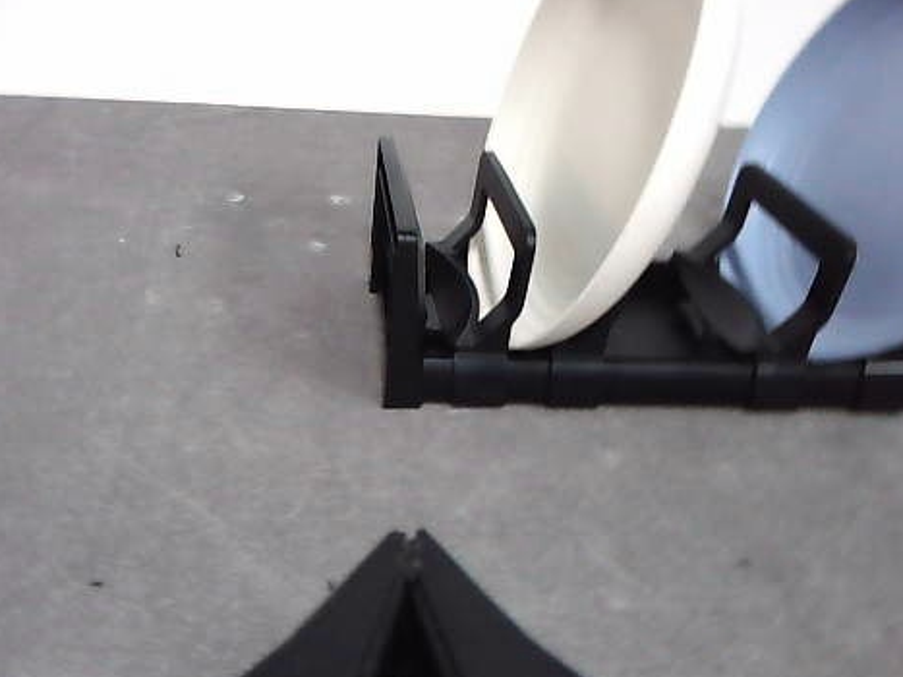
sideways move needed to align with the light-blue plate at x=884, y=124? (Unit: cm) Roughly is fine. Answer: right 23 centimetres
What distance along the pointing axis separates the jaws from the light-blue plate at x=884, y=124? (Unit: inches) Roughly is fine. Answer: 13 inches
